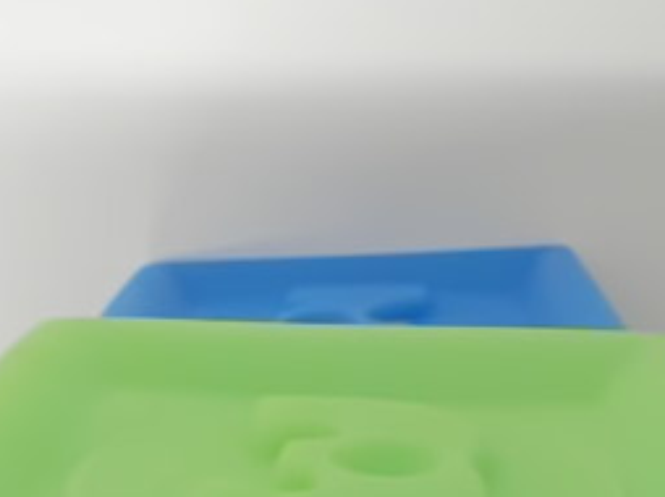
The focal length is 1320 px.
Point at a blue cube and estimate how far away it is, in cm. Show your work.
Location: (538, 286)
Endpoints: (130, 280), (598, 287)
Apparent size = √((598 - 130)² + (287 - 280)²) = 468 px
Real size ≈ 5.6 cm
Depth = focal length × real size / apparent size = 1320 × 5.6 / 468 = 15.8 cm
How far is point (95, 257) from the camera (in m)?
0.17
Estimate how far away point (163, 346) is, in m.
0.10
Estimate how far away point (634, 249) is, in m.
0.17
